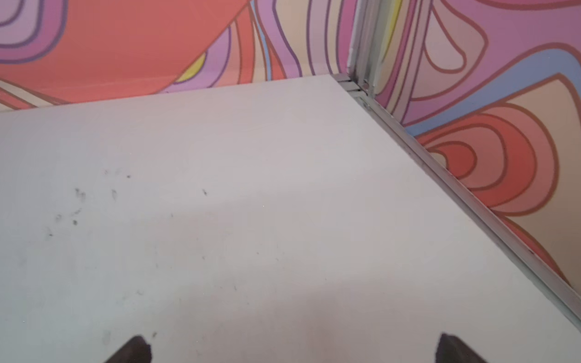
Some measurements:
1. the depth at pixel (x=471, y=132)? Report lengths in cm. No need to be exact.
Close to 32 centimeters.
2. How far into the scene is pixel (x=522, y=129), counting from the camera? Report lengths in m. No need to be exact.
0.27 meters from the camera.
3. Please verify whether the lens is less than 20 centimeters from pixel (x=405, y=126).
Nope.
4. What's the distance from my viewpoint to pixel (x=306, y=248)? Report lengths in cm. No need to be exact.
Pixel (x=306, y=248) sits about 22 centimeters away.
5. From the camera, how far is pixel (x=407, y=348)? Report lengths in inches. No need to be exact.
Estimated at 7 inches.
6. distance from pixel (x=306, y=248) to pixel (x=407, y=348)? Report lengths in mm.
It comes to 86 millimeters.
